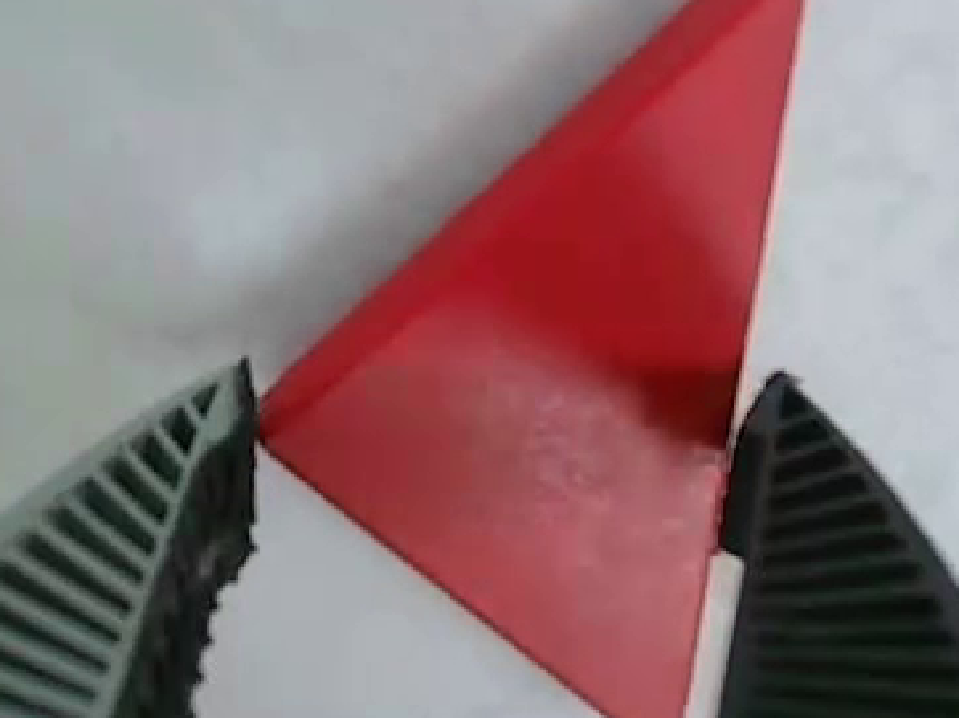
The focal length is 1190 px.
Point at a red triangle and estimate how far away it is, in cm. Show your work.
Position in the image: (515, 409)
Opposite edges: (374, 293), (740, 353)
Apparent span = √((740 - 374)² + (353 - 293)²) = 371 px
Physical span ≈ 3.7 cm
Depth = focal length · physical span / apparent span = 1190 · 3.7 / 371 = 11.9 cm
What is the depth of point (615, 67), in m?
0.11
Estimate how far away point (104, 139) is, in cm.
11.6
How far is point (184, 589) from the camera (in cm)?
10.0
